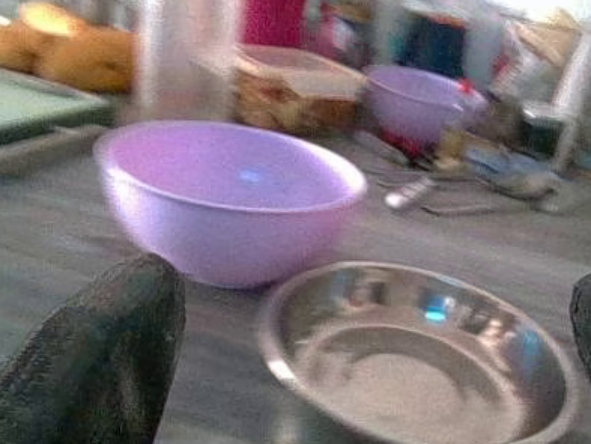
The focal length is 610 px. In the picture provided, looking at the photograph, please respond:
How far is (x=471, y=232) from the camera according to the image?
1.537 ft

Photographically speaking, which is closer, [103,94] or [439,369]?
[439,369]

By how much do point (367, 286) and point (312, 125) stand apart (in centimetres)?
35.6

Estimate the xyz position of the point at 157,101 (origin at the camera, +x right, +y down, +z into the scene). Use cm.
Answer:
(-11.5, -10.0, 52.1)

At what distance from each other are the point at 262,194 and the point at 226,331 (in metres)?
0.12

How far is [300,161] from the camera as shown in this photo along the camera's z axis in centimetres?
38.5

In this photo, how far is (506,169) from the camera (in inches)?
24.31

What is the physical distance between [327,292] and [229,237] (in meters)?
0.05

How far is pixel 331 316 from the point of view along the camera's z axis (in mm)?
283

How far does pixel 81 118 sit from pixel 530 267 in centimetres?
38.0

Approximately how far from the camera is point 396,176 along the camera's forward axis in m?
0.56

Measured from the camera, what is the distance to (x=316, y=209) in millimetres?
284

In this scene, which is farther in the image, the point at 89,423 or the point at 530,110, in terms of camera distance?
the point at 530,110

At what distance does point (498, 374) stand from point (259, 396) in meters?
0.11

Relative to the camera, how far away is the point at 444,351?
28.5 centimetres

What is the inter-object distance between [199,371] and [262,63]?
0.41 meters

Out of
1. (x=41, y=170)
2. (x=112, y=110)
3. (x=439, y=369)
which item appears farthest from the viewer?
(x=112, y=110)

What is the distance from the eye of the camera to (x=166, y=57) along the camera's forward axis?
0.51 meters

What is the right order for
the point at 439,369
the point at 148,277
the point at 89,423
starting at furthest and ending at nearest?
1. the point at 439,369
2. the point at 148,277
3. the point at 89,423

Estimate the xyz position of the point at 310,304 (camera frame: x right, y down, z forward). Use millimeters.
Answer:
(7, 38, 281)

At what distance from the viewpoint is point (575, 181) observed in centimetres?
64.7

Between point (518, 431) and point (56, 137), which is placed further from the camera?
point (56, 137)

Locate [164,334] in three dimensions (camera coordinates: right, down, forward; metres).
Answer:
(-0.019, 0.016, 0.089)
